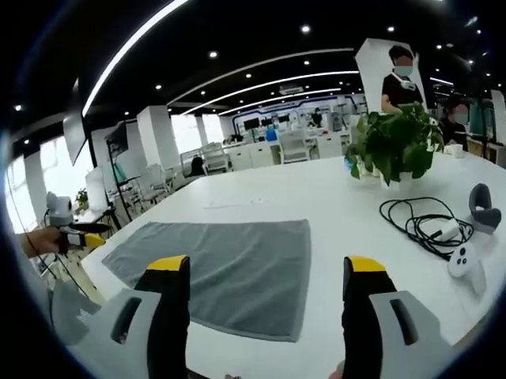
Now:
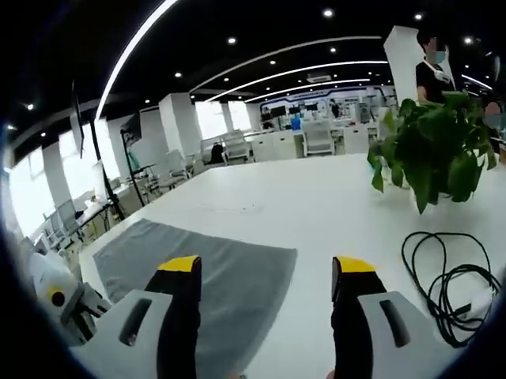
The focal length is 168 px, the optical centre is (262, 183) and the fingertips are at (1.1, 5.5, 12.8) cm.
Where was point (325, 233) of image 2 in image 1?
[324, 208]
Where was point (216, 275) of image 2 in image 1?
[245, 253]
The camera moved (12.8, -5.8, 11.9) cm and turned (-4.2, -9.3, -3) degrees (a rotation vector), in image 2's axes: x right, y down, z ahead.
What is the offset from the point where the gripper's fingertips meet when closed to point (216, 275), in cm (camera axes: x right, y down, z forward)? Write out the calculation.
In image 1: (245, 253)
Lens distortion: too large to triangulate
Depth by eye ≈ 29.2 cm
Right of the camera ≈ -9.3 cm
Down from the camera ≈ 18.7 cm
Offset = (right, down, depth) - fingertips = (-9.3, 18.7, 29.2) - (1.1, 5.5, 12.8) = (-10.4, 13.2, 16.4) cm
Would closing now pinch that exact spot? no
